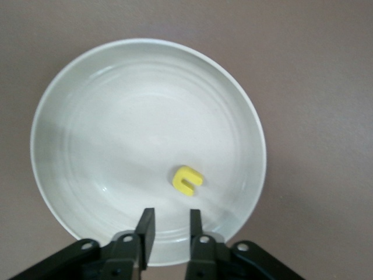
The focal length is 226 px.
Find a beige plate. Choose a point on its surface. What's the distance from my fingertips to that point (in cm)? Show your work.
Where the fingertips would meet: pixel (172, 223), depth ≈ 16.4 cm
Beige plate: pixel (70, 117), depth ≈ 19.8 cm
Forward = object depth - fingertip depth = 19.8 - 16.4 = 3.4 cm
Right of the fingertips ≈ -9.3 cm
Down from the fingertips ≈ -8.1 cm
Total distance = √(forward² + right² + down²) = √(3.4² + (-9.3)² + (-8.1)²) = 12.8 cm
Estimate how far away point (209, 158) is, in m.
0.205
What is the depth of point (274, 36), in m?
0.186
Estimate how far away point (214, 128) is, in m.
0.199
